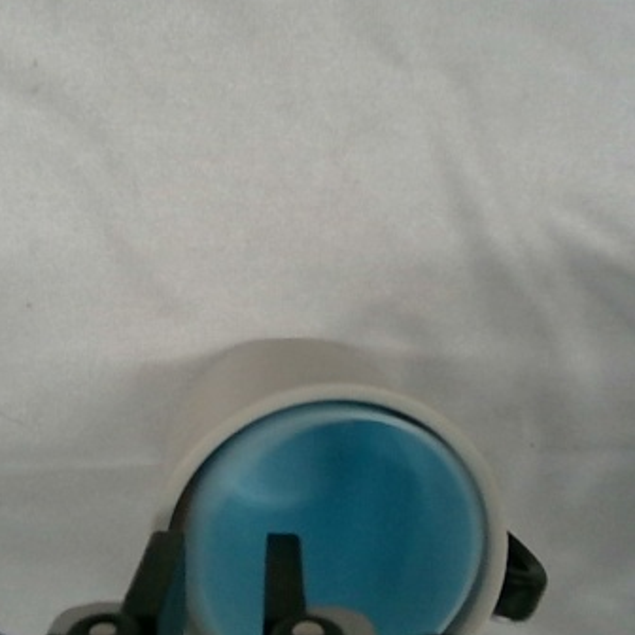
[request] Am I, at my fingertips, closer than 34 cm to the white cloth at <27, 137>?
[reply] Yes.
